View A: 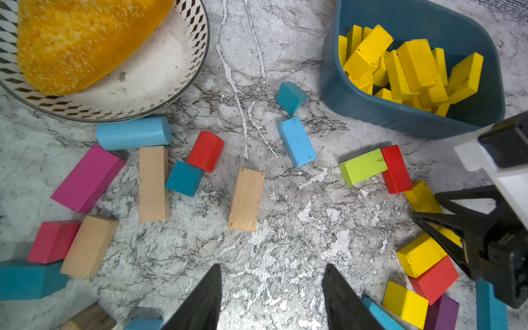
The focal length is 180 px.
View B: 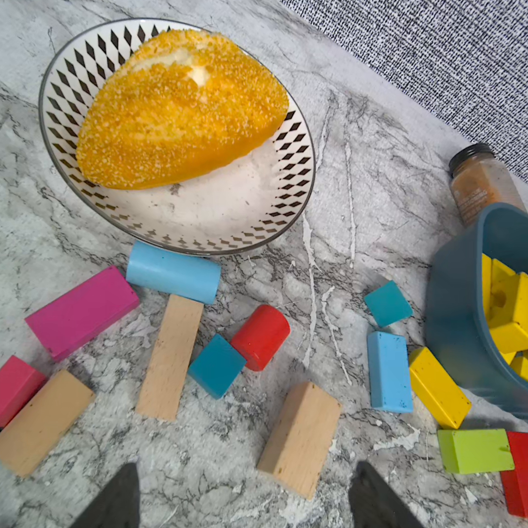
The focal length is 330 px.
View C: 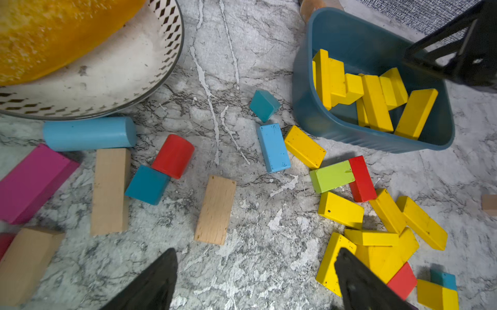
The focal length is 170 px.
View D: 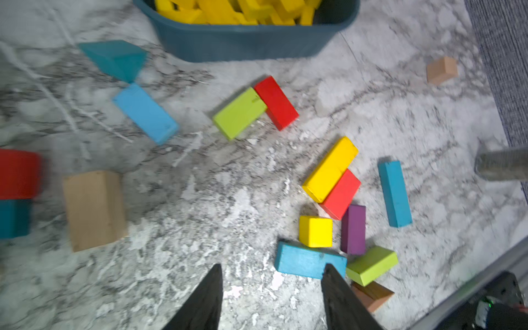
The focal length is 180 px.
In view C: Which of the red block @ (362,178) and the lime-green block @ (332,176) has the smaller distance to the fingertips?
the lime-green block

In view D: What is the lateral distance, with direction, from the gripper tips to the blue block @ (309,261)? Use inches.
right: 2 inches

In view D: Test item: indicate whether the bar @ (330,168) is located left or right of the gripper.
right

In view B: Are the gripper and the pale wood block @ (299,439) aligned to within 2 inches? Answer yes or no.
no

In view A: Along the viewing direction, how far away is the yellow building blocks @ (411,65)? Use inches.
around 9 inches

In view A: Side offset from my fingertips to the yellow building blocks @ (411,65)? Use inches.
right: 7 inches

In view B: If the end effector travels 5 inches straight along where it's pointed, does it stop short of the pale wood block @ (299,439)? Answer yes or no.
no

